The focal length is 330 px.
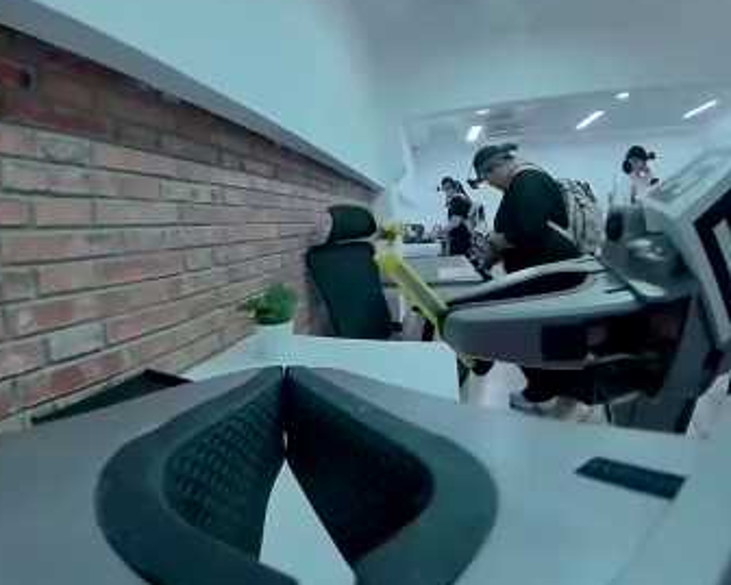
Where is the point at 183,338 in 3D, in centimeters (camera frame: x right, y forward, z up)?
(-43.8, 74.2, -13.2)

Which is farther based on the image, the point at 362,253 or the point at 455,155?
the point at 455,155

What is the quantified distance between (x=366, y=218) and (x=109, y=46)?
142.8 centimetres

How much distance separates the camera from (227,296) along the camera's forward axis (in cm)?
92.3

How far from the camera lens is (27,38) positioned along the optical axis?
246 mm

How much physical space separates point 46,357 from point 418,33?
147.53 inches

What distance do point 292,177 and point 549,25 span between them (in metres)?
3.267

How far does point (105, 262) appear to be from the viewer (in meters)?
0.504

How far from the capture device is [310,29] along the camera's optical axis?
122.0 cm

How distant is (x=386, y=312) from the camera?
6.059 ft

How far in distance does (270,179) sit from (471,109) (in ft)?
9.146

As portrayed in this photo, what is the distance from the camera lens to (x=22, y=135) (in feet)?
0.979

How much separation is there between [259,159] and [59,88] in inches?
30.38

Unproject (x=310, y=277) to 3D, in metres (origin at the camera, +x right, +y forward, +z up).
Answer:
(-0.263, 1.574, 0.069)

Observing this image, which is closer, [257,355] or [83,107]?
[83,107]

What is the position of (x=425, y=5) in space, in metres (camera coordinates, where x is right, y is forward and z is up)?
(0.725, 2.373, 2.596)

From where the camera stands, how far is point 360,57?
2.359 m

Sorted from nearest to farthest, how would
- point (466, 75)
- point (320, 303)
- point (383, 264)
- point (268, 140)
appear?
point (383, 264) → point (268, 140) → point (320, 303) → point (466, 75)

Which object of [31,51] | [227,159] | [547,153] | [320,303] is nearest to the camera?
[31,51]

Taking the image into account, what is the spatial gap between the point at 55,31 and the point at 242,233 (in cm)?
77.1

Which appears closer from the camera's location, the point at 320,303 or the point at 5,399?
the point at 5,399

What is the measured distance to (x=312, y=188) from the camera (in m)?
1.609

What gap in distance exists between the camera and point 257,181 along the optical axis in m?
1.078
